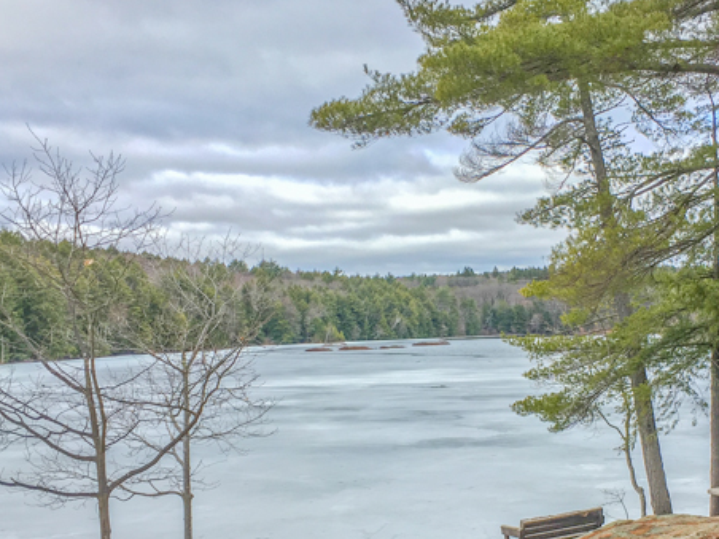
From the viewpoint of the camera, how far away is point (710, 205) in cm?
841

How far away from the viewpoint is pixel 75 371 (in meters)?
7.76

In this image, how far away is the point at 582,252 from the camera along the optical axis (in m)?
8.05

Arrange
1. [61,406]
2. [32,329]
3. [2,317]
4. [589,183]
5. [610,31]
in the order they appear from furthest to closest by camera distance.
1. [61,406]
2. [589,183]
3. [32,329]
4. [2,317]
5. [610,31]

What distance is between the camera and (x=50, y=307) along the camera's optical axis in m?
7.24

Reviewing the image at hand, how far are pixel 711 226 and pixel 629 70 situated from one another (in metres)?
2.45

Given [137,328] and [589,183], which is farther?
[589,183]

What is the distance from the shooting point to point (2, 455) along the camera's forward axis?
22470 mm

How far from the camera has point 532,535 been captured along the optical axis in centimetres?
957

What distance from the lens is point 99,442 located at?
7041mm

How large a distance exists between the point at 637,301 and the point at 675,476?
748cm

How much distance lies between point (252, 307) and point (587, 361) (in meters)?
4.66

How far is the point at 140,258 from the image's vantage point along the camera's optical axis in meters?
8.12

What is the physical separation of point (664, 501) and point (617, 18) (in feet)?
24.3

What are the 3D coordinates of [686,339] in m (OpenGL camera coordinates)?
(4.24, -0.89, -9.12)

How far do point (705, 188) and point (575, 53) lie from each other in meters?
3.23

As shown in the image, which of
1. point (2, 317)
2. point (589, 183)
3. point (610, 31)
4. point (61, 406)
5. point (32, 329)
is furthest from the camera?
point (61, 406)

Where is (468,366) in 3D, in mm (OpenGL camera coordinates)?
(8001, -7097, -53277)

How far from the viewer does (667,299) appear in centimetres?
899

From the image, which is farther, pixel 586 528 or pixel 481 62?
pixel 586 528

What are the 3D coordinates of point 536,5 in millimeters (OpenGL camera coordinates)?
(2001, 2925, -8409)

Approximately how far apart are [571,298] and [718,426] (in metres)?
4.91

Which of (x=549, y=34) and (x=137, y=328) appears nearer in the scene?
(x=549, y=34)
